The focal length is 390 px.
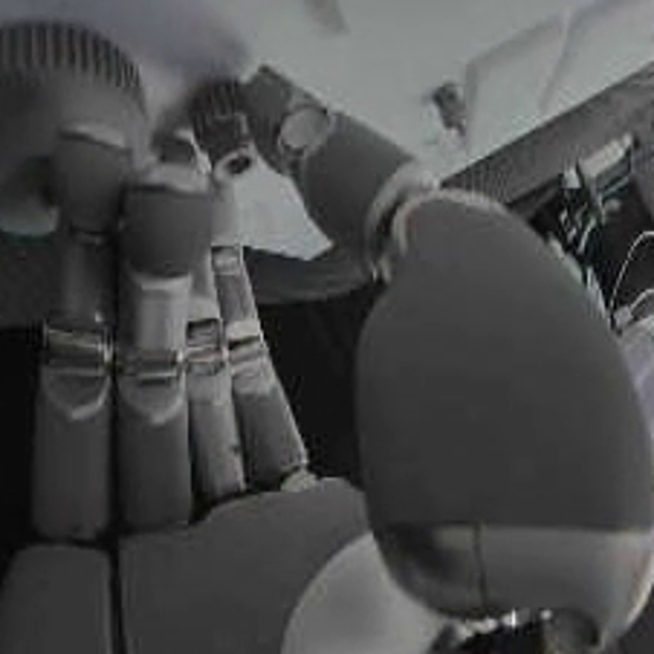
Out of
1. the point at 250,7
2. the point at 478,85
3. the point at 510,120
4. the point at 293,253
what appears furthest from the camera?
the point at 293,253

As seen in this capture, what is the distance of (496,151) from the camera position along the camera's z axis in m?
0.315

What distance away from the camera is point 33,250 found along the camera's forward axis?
0.148m

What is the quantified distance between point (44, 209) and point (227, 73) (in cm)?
6.3

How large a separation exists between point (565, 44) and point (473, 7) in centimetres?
8.6

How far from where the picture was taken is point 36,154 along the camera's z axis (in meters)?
0.069

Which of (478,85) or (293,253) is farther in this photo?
(293,253)

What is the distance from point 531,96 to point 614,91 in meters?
0.176

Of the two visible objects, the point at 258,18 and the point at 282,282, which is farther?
the point at 282,282

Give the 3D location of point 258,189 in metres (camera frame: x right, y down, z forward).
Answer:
(-0.034, -0.055, 0.190)

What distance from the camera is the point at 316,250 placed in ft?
1.160

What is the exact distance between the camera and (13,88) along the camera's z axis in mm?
59

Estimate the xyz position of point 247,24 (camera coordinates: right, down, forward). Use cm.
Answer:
(-2.2, -6.6, 9.2)

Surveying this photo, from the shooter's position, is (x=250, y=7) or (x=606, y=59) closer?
(x=250, y=7)

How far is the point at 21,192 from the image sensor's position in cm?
7.5

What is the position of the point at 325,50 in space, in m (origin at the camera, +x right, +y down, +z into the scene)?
(0.000, -0.072, 0.115)

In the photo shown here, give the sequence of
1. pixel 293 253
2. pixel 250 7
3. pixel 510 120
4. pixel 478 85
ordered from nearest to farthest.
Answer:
1. pixel 250 7
2. pixel 478 85
3. pixel 510 120
4. pixel 293 253

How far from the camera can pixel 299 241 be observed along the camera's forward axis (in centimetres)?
30.8

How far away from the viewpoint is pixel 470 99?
175mm

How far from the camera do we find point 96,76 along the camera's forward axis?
0.070 m

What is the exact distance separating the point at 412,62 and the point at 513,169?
1.108 ft

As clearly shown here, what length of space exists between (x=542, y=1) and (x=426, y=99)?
6.7 centimetres

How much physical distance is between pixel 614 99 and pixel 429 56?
12.66 inches
